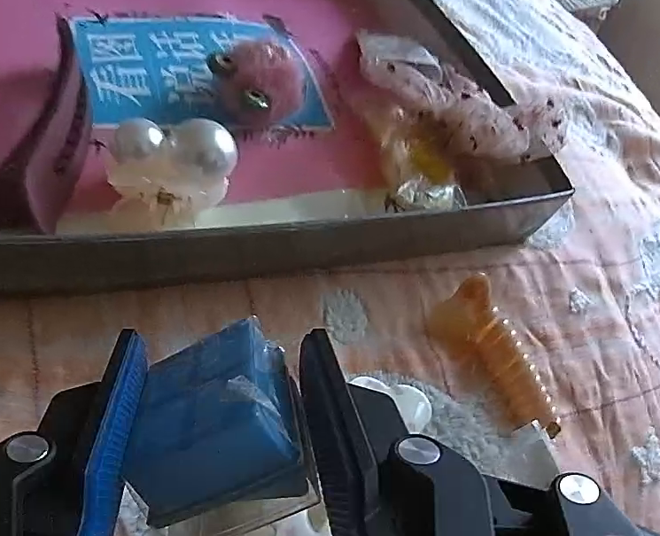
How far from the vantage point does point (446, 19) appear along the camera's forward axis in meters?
0.316

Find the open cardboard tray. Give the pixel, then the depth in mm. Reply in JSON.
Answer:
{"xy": [133, 264], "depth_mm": 156}

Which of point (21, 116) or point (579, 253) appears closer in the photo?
point (21, 116)

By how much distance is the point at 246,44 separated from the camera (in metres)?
0.221

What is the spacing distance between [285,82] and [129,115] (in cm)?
6.8

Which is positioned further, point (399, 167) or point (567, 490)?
point (399, 167)

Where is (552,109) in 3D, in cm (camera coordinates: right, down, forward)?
(11.1, -7.3, 24.4)

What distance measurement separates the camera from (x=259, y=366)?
106 mm

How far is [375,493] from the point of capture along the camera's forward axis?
0.260ft

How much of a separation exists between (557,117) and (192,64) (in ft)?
0.590

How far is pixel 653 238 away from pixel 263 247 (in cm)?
32.8

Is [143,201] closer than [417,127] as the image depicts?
Yes

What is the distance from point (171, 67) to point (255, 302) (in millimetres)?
122

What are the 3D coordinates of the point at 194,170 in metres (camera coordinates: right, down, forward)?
(-0.044, -0.032, 0.174)

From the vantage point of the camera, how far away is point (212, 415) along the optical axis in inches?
3.67

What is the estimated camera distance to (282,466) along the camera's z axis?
0.094 meters

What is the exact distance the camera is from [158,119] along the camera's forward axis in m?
0.217

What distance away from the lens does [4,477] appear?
0.212ft
